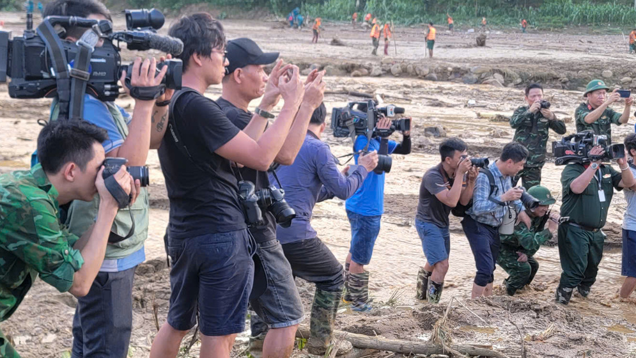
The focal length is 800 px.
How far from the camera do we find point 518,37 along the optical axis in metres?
35.8

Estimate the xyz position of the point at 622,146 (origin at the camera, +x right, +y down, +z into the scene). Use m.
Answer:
(2.56, -0.28, 6.79)

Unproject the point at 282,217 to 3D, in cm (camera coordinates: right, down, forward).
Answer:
(-18, 20, 403)

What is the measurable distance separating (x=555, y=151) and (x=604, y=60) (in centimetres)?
2000

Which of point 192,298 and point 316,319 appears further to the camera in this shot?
point 316,319

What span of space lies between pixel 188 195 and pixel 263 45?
2791cm

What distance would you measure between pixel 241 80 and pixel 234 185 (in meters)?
0.59

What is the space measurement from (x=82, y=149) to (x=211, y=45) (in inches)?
44.3

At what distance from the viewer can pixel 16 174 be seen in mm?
2771

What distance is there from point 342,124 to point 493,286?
2.34 m

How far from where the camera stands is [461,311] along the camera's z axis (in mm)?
6520

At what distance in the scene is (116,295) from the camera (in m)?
3.30

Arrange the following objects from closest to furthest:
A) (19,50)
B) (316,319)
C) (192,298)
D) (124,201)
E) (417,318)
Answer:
(124,201)
(19,50)
(192,298)
(316,319)
(417,318)

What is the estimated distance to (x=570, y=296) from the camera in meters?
6.94

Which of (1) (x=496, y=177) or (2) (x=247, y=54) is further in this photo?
(1) (x=496, y=177)

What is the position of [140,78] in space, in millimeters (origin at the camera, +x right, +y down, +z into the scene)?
(-731, -413, 3293)

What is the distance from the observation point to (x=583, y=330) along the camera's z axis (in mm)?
6242

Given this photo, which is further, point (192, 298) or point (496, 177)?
point (496, 177)

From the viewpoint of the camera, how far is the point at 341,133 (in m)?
6.54

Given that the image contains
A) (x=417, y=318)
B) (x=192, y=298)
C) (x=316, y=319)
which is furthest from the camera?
(x=417, y=318)

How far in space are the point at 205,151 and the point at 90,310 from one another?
89cm

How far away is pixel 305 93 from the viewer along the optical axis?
3893 mm

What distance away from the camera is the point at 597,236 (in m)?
6.81
